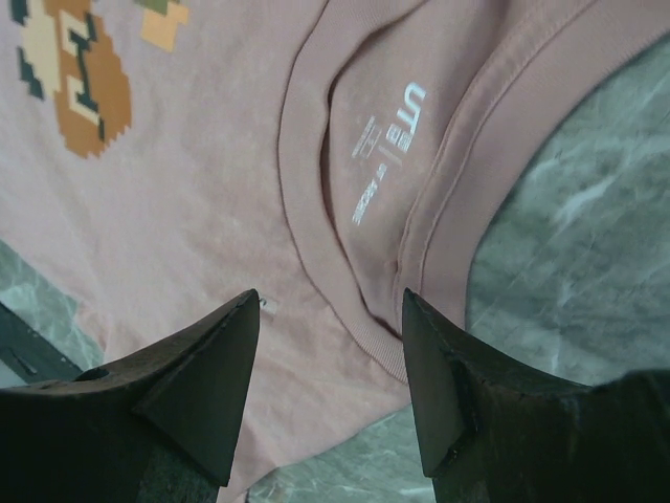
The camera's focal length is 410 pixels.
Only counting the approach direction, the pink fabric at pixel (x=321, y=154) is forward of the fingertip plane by 2 in.
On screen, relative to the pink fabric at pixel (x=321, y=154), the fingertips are lower.
